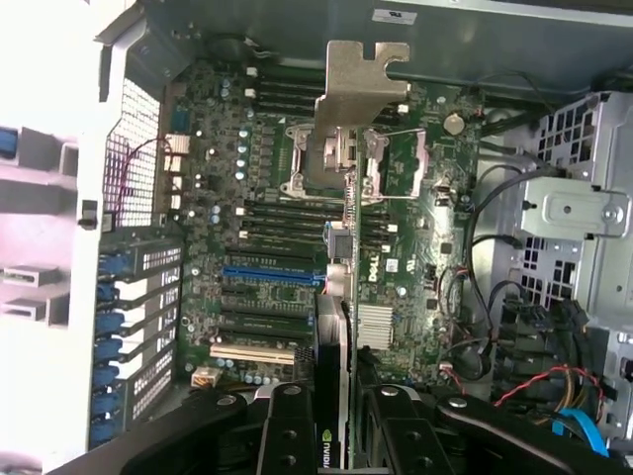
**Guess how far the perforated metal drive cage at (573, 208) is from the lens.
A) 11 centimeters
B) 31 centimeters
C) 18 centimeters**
B

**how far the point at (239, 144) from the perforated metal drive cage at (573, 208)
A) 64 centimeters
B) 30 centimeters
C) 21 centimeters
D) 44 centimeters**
B

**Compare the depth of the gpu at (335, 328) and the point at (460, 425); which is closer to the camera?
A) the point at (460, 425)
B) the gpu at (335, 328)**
A

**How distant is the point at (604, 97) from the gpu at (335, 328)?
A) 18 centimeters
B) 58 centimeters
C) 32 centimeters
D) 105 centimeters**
C

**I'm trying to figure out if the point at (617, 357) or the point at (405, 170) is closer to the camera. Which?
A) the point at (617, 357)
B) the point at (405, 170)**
A

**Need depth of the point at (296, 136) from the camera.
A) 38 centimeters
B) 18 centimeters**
A

